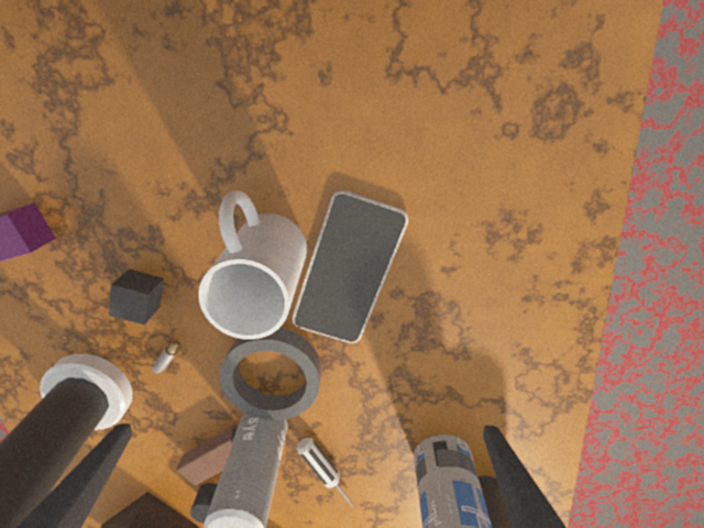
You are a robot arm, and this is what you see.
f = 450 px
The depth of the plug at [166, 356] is 18 in.
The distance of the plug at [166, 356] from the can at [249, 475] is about 6 in.
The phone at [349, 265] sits 16 in from the camera.
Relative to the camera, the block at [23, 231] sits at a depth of 15 in.
